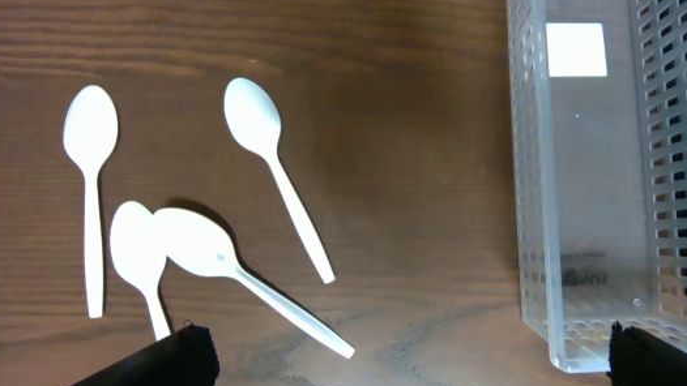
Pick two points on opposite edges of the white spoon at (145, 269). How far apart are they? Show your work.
Physical size: about 3.1 cm
Edges: (122, 277), (165, 263)
Apparent size = sqrt((165 - 122)^2 + (277 - 263)^2) = 45 px
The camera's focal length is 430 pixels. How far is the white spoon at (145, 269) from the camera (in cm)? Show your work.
Depth = focal length * physical size / apparent size = 430 * 3.1 / 45 = 29.6 cm
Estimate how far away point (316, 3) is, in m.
0.330
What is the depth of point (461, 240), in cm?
31.8
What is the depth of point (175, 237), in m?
0.300
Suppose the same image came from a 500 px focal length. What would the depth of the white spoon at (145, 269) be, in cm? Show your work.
Depth = focal length * physical size / apparent size = 500 * 3.1 / 45 = 34.4 cm
